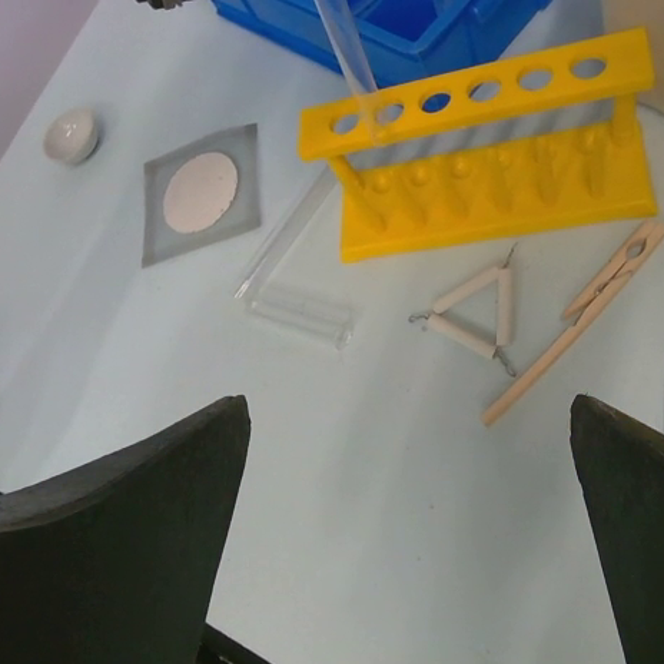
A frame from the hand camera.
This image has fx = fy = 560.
> To look directly at the yellow test-tube rack near (584,175), should a person sharing the camera's viewpoint turn left or right?
right
> The yellow test-tube rack near (584,175) sits toward which compass direction, east or west, if this photo was taken with the camera level and looking north?
east
